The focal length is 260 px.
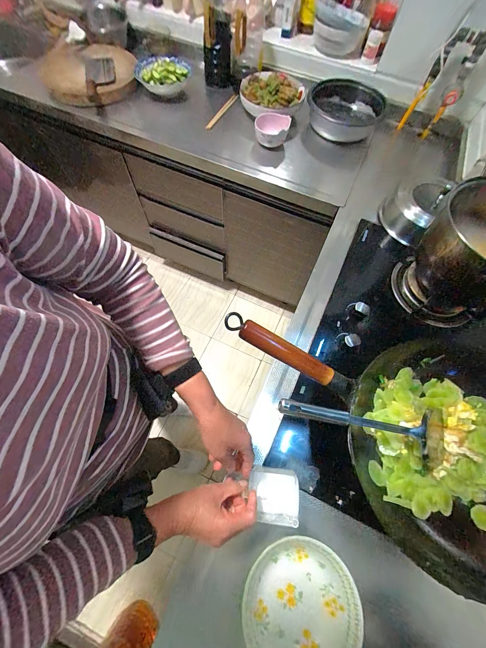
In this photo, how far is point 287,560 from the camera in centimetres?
43.6

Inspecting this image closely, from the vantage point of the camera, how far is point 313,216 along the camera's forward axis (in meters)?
0.888

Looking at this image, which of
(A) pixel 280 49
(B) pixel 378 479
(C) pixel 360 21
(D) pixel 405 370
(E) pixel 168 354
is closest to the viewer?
(E) pixel 168 354

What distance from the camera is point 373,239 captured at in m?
0.751

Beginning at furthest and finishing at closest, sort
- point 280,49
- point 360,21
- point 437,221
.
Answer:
point 280,49 → point 360,21 → point 437,221

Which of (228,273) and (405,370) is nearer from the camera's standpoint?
(405,370)

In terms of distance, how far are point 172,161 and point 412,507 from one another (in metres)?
1.153

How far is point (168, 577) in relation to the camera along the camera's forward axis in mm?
1054

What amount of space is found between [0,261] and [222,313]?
1332 millimetres

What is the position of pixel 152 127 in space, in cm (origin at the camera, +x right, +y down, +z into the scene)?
(-34.0, -74.0, 98.3)

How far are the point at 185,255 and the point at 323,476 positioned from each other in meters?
1.187

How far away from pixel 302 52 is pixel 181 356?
1.239 meters

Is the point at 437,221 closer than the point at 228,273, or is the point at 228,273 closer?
the point at 437,221

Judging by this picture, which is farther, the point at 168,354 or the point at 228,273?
the point at 228,273

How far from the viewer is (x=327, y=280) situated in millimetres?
1545

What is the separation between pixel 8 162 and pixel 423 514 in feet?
2.158

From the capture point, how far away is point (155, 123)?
979mm

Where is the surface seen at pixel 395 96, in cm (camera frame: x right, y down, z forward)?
(54.6, -81.5, 93.7)

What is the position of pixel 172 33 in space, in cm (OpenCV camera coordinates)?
(-28.5, -117.6, 105.8)

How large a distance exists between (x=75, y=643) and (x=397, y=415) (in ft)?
4.329

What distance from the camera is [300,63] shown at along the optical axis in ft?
3.292

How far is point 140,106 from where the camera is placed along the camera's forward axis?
0.970 metres

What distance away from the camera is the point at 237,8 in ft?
3.013
